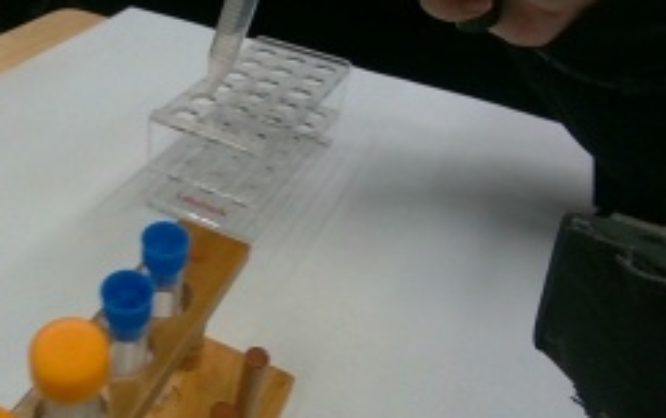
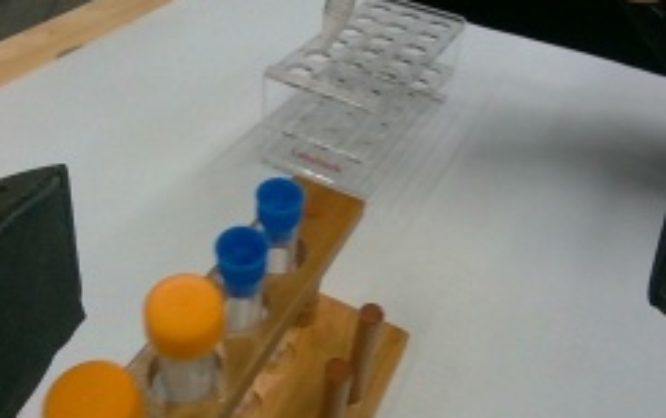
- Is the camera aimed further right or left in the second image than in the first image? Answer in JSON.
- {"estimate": "left"}
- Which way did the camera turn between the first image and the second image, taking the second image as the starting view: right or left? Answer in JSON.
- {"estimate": "right"}
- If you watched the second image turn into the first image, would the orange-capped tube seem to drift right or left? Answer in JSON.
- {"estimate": "left"}
